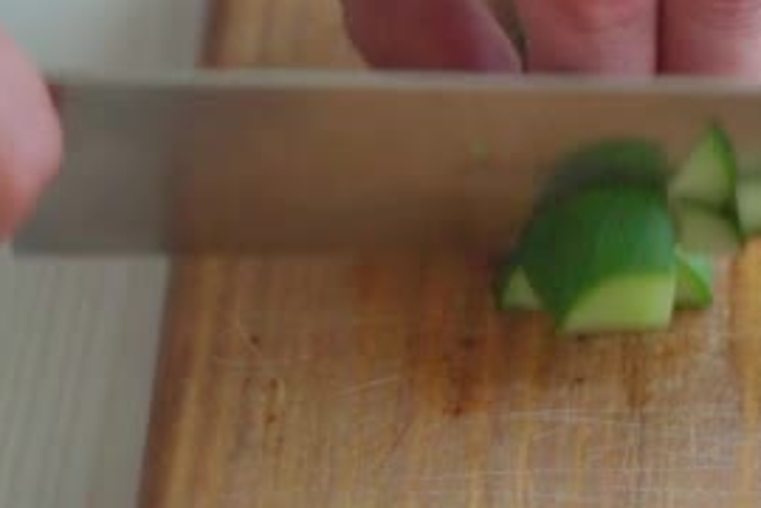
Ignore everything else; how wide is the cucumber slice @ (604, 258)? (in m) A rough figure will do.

Close to 0.03 m.

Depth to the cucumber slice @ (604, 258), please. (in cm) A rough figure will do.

Roughly 43 cm from the viewpoint.

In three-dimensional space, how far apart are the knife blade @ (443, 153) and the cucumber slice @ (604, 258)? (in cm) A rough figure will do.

approx 3 cm

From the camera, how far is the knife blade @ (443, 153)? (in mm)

I'd estimate 428 mm.

